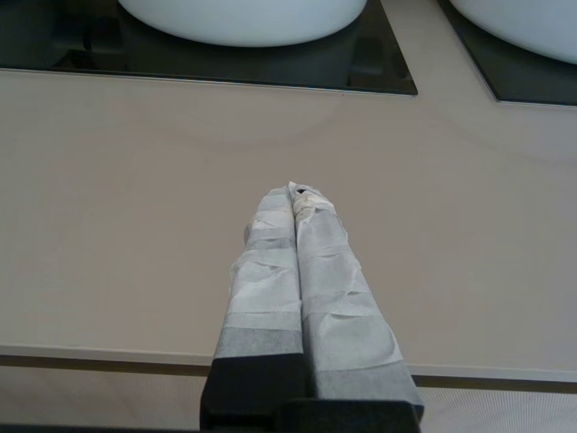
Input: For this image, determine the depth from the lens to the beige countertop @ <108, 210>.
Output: approximately 27.6 cm
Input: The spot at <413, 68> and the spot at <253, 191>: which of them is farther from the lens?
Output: the spot at <413, 68>
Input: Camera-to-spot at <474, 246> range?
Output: approximately 29.1 cm
